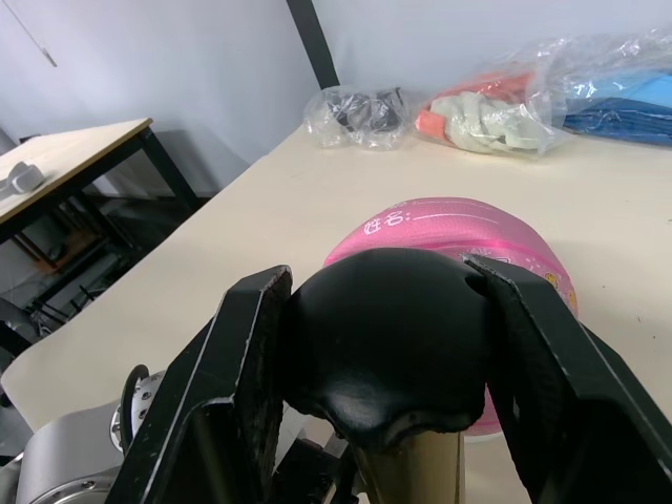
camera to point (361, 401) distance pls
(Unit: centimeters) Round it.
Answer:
7 centimeters from the camera.
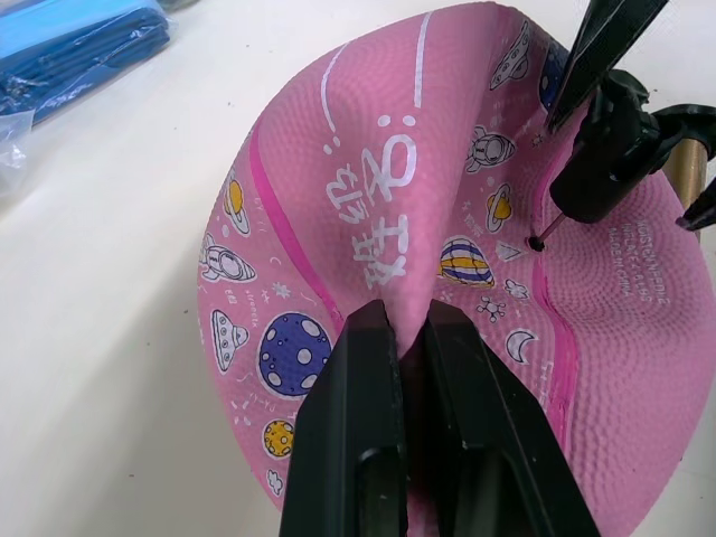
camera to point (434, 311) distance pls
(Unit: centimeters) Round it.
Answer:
8 centimeters from the camera.
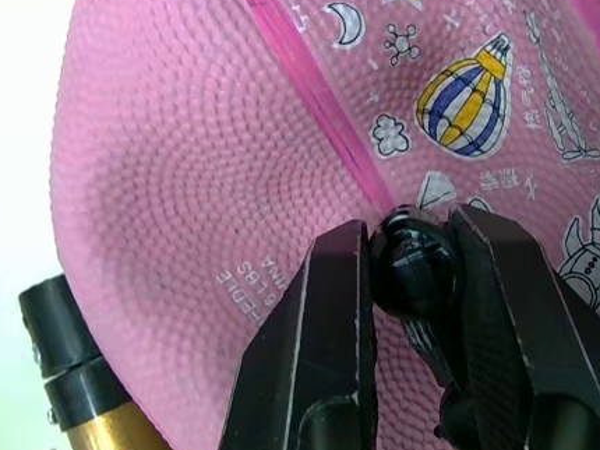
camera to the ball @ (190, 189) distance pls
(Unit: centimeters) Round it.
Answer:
10 centimeters from the camera.
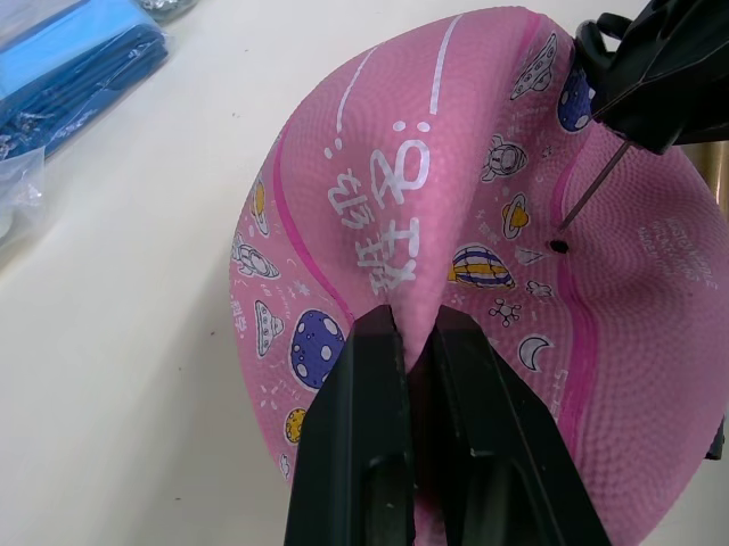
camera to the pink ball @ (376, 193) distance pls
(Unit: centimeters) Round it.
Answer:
9 centimeters from the camera.
